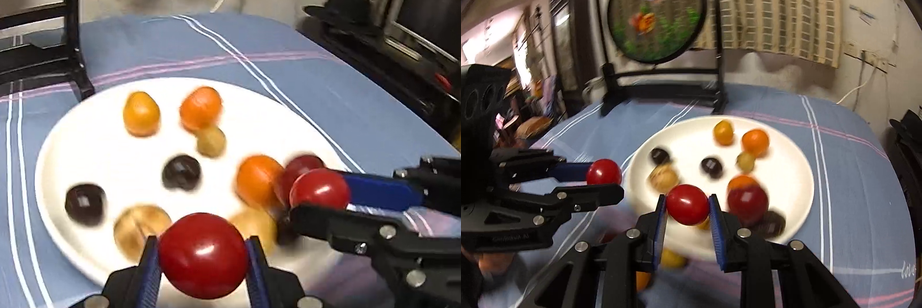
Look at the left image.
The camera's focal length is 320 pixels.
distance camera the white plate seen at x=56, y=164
9.4 inches
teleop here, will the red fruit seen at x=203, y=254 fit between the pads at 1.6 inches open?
yes
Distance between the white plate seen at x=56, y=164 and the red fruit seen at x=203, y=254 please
7.1 inches
